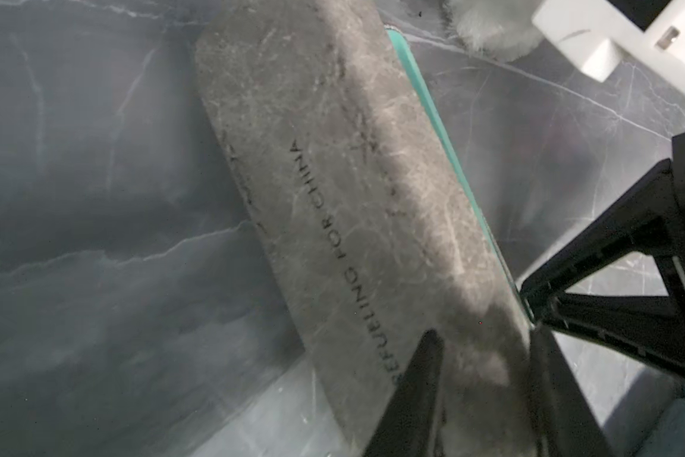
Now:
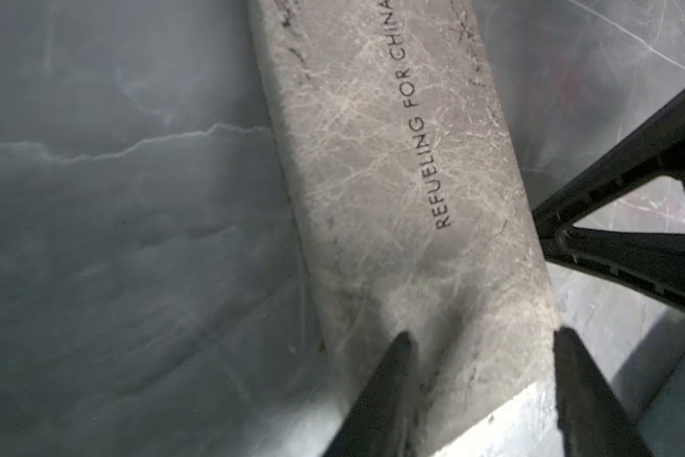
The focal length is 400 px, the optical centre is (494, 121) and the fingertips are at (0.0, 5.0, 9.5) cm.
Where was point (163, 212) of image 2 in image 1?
[197, 302]
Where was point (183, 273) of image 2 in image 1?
[213, 355]
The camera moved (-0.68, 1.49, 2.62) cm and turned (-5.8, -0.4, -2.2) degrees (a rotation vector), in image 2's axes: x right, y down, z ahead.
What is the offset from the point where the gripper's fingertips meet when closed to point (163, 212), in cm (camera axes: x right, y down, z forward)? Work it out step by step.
Match in image 1: (197, 302)
Lens distortion: small
Corrected for the turn = (197, 302) rotated by (5.8, 0.4, 2.2) degrees = (207, 244)
Parallax in x = 207 − 163 = 44 px
Pixels from centre = 207 − 494 = -287 px
Depth = (focal length × move right − pixels from centre × move ahead) ÷ parallax = (400 × (-0.68) − (-287) × 2.62) ÷ 44 = (-272 − (-751.94)) ÷ 44 = 479.94 ÷ 44 = 10.9 cm
Right of the camera ≈ -9.0 cm
Down from the camera ≈ 2.3 cm
Offset = (right, down, depth) − fingertips = (-9.0, 2.3, 10.9) − (0.0, 5.0, 9.5) = (-9.0, -2.7, 1.4) cm
Between the fingers? no
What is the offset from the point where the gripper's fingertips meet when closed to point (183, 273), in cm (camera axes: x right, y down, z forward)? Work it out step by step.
Match in image 1: (213, 355)
Lens distortion: small
Corrected for the turn = (213, 355) rotated by (5.8, 0.4, 2.2) degrees = (223, 293)
Parallax in x = 223 − 183 = 40 px
Pixels from centre = 223 − 494 = -271 px
Depth = (focal length × move right − pixels from centre × move ahead) ÷ parallax = (400 × (-0.68) − (-271) × 2.62) ÷ 40 = (-272 − (-710.02)) ÷ 40 = 438.02 ÷ 40 = 11.0 cm
Right of the camera ≈ -8.6 cm
Down from the camera ≈ 3.9 cm
Offset = (right, down, depth) − fingertips = (-8.6, 3.9, 11.0) − (0.0, 5.0, 9.5) = (-8.6, -1.1, 1.5) cm
Between the fingers? no
